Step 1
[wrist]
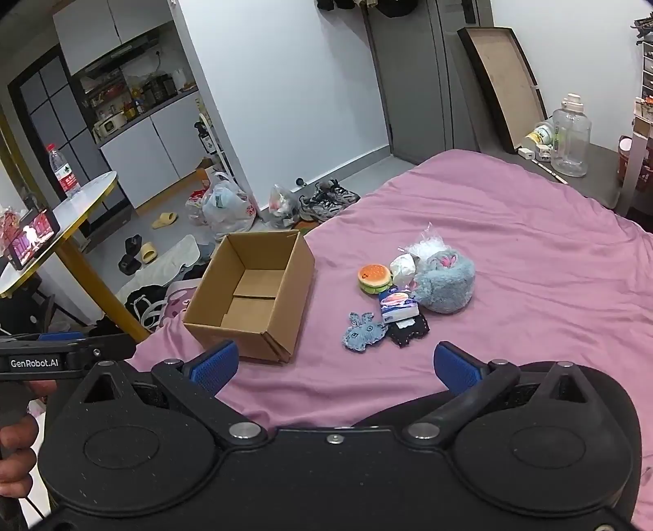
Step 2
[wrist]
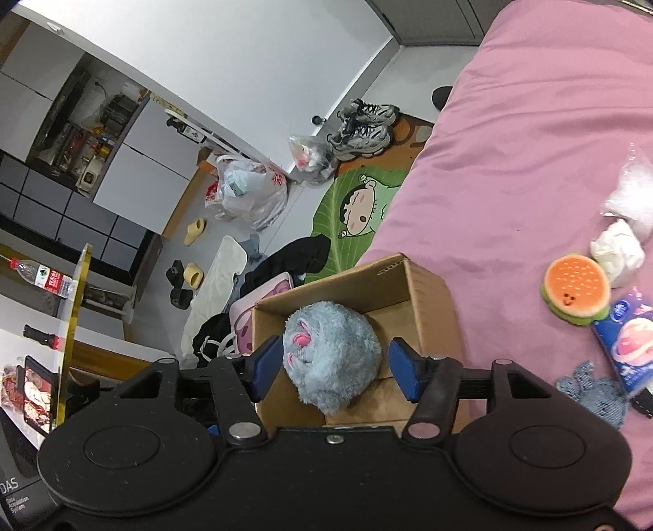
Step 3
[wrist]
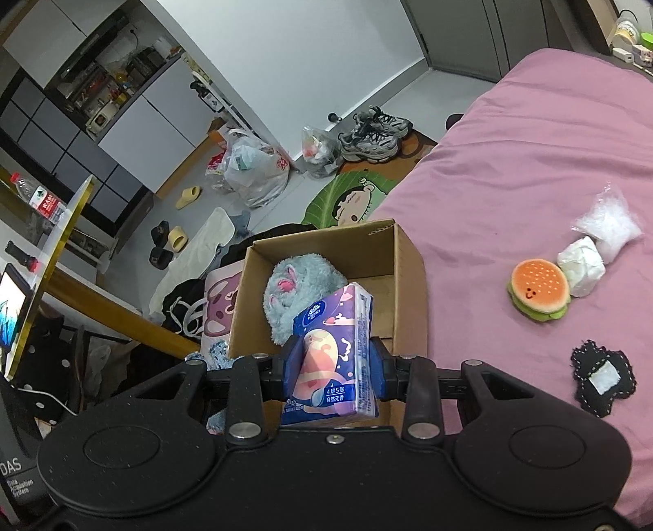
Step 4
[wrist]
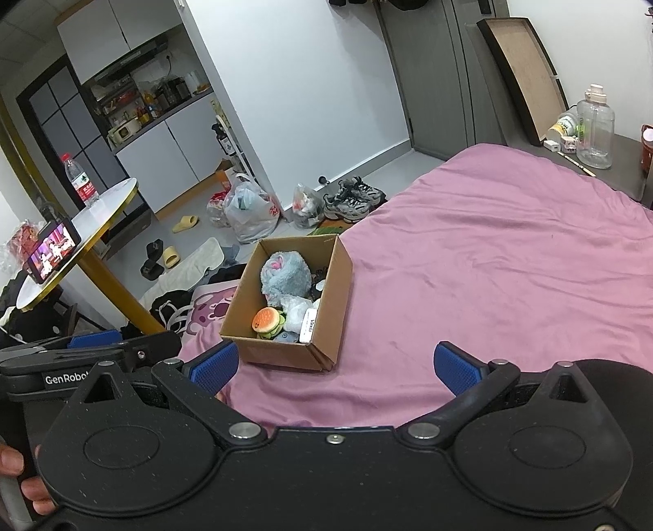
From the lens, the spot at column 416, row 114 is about 1.516 metres away.
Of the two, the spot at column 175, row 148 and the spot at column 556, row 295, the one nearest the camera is the spot at column 556, row 295.
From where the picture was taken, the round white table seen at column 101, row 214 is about 0.621 metres away.
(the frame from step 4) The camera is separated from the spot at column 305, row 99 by 1.273 metres.
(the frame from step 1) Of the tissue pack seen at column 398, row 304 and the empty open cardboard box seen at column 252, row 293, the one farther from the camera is the empty open cardboard box.
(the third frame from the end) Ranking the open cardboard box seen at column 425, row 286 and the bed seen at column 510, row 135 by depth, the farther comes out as the bed.
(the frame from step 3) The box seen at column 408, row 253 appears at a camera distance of 0.243 metres.
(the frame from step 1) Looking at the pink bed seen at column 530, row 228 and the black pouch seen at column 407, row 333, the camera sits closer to the black pouch.
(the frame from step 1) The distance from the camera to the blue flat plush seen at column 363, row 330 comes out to 0.420 metres.
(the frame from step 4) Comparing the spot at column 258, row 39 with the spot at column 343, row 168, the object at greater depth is the spot at column 343, row 168.
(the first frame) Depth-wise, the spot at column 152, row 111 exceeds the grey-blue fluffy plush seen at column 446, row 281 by 1.423 metres.
